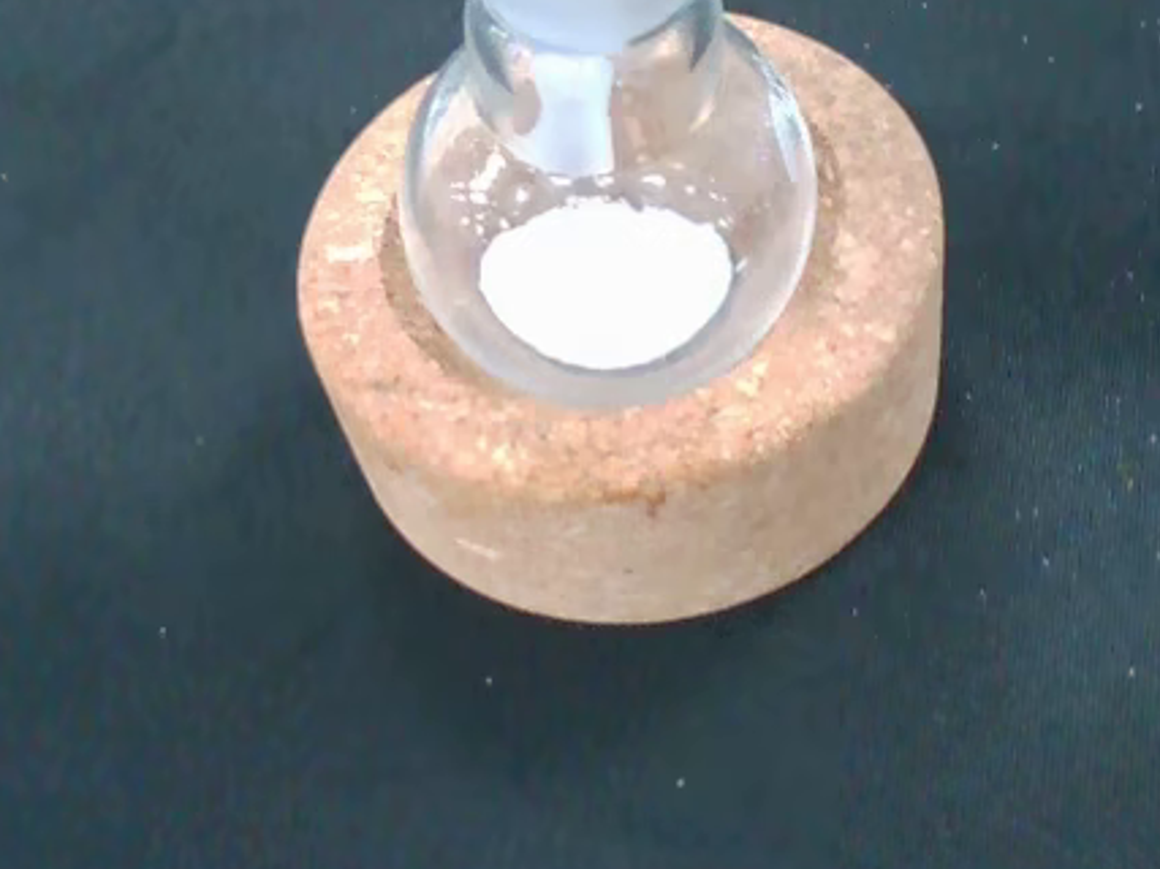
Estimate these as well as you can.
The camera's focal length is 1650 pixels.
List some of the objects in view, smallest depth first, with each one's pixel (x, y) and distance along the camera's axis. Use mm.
1. round cork ring stand: [715, 498], 182 mm
2. white powder: [588, 283], 194 mm

